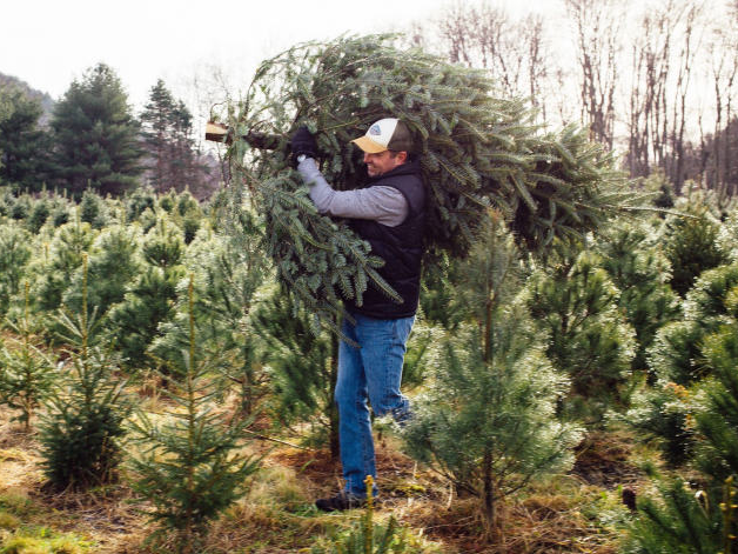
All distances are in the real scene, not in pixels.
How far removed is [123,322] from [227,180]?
3.05 meters

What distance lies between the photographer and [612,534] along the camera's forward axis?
2.94m

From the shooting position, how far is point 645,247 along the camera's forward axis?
5.77m

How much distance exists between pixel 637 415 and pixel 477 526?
3.34ft

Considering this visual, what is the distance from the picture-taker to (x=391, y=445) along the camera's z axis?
13.7 feet

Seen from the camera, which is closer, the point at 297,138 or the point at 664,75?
the point at 297,138

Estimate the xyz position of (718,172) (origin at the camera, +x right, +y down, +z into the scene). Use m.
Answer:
(17.92, -5.36, 28.93)

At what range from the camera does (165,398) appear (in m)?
5.86

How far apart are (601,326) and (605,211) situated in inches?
37.9

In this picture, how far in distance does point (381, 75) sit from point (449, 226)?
3.20ft

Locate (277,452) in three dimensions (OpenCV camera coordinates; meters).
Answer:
(-0.69, 1.33, 4.30)

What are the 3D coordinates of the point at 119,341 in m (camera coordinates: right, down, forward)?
(-2.55, 0.66, 5.78)

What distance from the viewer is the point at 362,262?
10.1 feet

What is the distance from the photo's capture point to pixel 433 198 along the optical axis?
3.40m

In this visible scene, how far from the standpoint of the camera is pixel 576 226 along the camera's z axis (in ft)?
12.1

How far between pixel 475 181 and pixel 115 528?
2816 mm

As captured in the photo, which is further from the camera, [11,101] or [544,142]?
[11,101]

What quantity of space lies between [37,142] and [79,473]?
127 ft

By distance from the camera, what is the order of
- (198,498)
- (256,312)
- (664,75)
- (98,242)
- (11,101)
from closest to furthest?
(198,498), (256,312), (98,242), (664,75), (11,101)

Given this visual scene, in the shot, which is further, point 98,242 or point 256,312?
point 98,242

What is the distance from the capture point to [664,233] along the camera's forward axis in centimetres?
845

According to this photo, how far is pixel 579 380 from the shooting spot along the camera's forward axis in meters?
4.29

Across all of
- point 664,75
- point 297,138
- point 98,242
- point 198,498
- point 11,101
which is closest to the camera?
point 198,498
